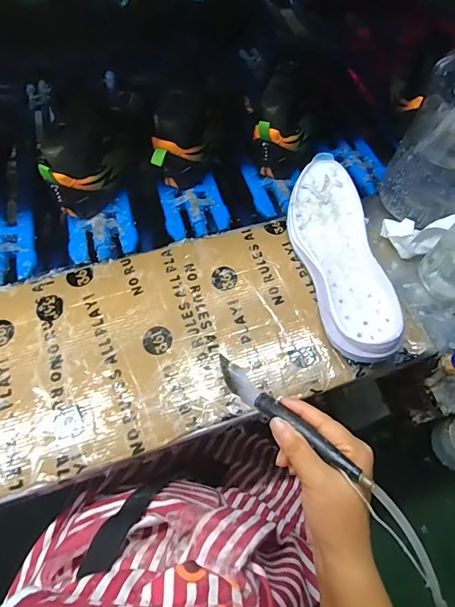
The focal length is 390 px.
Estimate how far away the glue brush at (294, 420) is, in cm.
33.3
